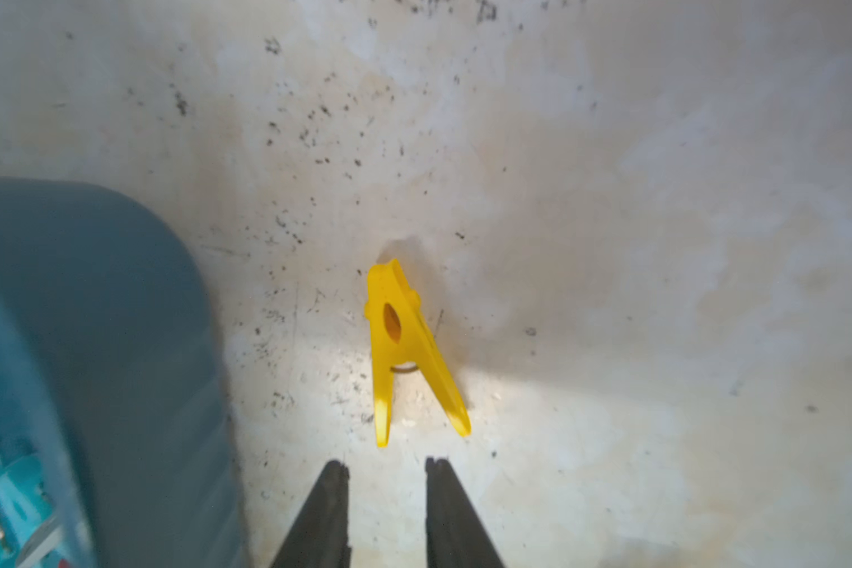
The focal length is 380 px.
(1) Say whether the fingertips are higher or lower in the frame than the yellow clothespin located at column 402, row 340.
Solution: lower
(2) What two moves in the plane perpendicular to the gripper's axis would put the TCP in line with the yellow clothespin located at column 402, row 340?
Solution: right 0.3 cm; up 1.7 cm
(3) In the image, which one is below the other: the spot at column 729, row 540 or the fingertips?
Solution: the spot at column 729, row 540
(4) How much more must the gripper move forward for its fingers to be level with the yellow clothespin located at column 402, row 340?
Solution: about 2.3 cm
